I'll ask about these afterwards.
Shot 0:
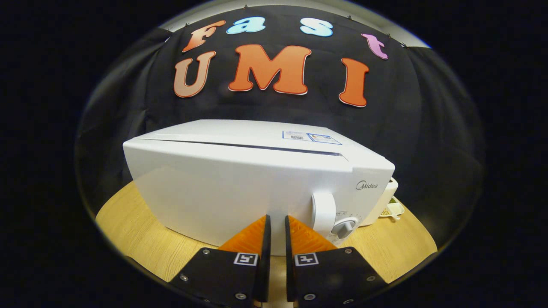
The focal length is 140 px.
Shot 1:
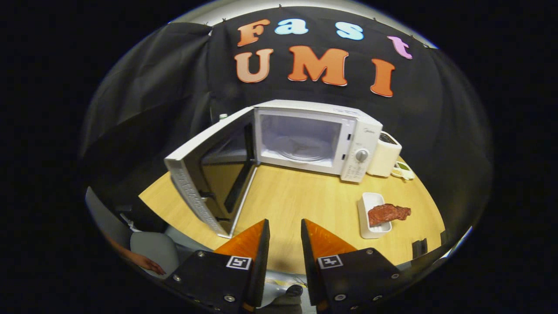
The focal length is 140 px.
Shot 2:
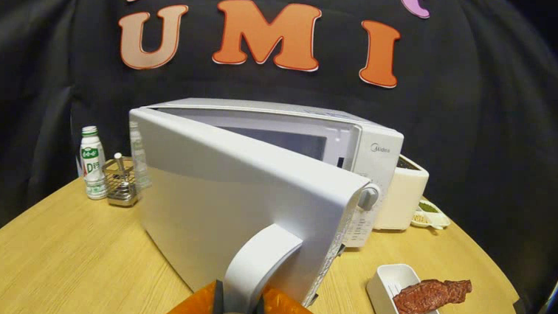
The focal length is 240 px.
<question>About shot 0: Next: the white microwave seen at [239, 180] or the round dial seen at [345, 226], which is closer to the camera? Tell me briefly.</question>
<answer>The white microwave is closer.</answer>
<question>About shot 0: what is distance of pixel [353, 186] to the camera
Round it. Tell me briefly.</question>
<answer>Close to 13 cm.</answer>
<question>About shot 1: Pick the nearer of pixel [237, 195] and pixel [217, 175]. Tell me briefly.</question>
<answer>Pretty sure it's pixel [217, 175].</answer>
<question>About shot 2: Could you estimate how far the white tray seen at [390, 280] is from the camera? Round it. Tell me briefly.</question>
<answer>Depth: 30 cm.</answer>
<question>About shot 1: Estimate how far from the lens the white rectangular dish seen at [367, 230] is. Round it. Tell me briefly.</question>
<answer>It's roughly 26 cm from the lens.</answer>
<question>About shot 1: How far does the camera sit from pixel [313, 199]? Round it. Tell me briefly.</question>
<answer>Maybe 41 cm.</answer>
